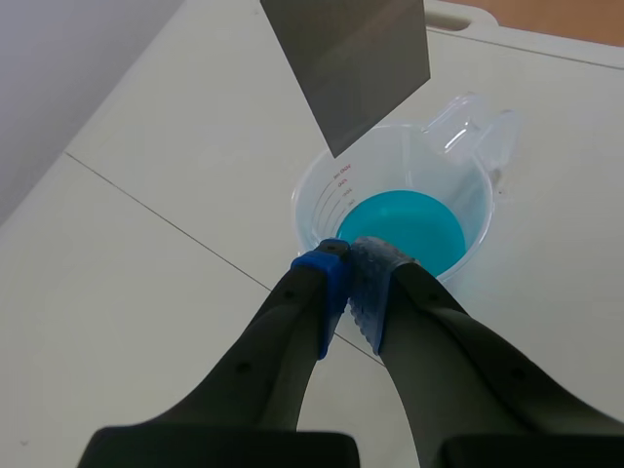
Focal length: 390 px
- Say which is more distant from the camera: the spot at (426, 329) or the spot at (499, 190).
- the spot at (499, 190)
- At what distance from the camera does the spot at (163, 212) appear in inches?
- approximately 13.0 in
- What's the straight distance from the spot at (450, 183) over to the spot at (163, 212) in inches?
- approximately 9.4 in
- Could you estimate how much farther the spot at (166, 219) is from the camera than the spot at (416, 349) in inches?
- approximately 9.3 in
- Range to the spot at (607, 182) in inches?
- approximately 9.1 in
